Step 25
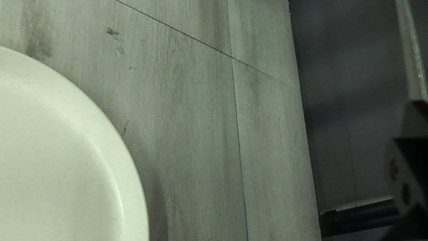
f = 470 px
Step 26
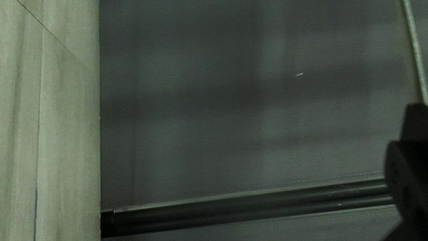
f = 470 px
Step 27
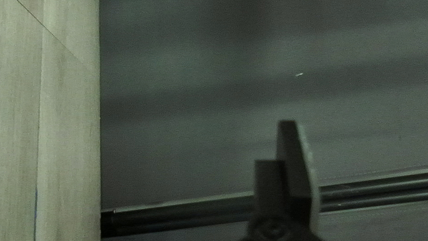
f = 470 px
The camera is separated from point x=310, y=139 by sixty-eight centimetres.
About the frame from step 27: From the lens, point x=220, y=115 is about seventy-one centimetres away.
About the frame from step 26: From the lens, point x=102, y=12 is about seventy-eight centimetres away.
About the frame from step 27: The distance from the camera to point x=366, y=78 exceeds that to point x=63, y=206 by sixteen centimetres.
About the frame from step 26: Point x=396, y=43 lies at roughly sixty-nine centimetres from the camera.
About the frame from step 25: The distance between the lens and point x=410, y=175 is thirteen centimetres.
